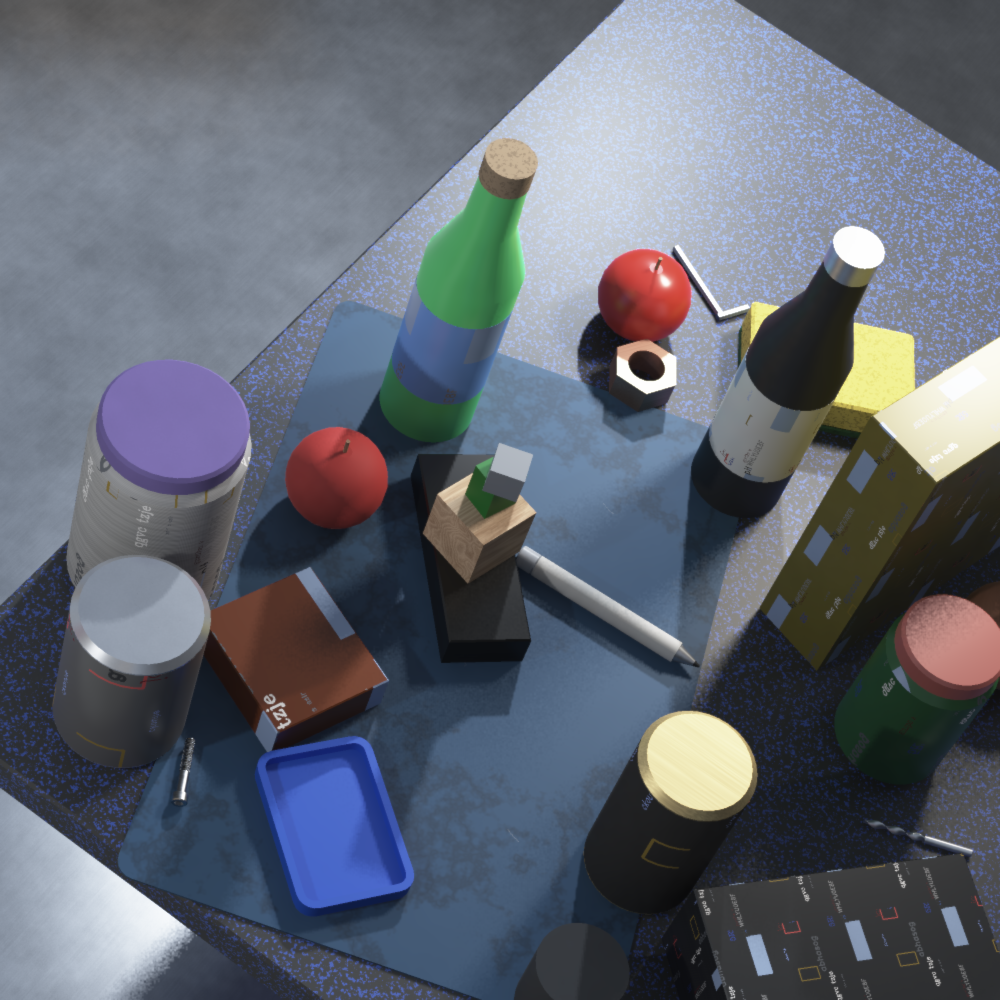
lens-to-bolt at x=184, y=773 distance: 1.44m
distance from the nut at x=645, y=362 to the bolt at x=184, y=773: 0.43m
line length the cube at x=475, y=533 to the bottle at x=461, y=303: 0.13m
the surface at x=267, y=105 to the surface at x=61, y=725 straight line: 1.27m
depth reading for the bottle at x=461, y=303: 1.51m
